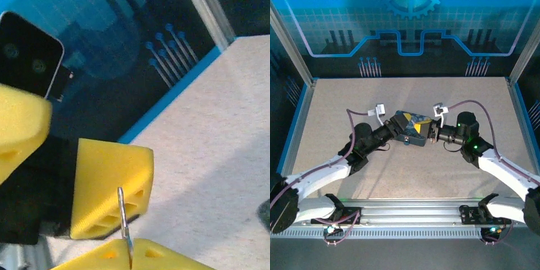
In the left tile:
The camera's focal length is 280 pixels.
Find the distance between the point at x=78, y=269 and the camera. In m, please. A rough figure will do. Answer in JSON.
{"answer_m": 0.07}
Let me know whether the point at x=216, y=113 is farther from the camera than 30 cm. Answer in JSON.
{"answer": true}
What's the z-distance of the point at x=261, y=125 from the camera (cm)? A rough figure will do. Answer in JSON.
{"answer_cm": 48}
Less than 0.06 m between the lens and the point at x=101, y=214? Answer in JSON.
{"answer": false}
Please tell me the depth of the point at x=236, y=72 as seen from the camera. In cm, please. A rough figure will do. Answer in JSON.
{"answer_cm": 66}
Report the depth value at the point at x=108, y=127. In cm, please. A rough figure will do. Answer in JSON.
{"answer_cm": 77}
